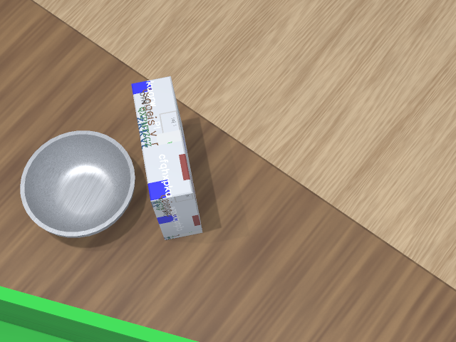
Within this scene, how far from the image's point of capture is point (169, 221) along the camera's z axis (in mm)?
579

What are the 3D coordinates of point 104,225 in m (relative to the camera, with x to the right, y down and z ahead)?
(-0.084, 0.037, 0.587)

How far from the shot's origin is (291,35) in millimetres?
1424

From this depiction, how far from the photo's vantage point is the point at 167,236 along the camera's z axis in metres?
0.602

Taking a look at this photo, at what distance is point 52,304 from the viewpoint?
516mm

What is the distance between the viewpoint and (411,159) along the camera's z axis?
4.320 feet

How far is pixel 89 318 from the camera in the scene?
1.677 feet

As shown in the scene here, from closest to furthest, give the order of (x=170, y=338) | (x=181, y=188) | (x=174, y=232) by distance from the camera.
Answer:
(x=170, y=338) < (x=181, y=188) < (x=174, y=232)

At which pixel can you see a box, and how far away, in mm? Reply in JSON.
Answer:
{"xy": [166, 158], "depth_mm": 556}

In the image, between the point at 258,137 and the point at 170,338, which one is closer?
the point at 170,338

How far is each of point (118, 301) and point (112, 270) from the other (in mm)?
23

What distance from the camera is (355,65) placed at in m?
1.392

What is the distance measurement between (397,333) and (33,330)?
24.4 cm

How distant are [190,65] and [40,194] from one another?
2.687ft

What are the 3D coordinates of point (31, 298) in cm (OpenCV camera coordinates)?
(-11.7, 7.6, 51.8)

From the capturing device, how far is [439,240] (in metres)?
1.260

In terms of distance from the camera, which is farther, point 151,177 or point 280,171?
point 280,171

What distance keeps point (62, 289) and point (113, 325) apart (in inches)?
4.02
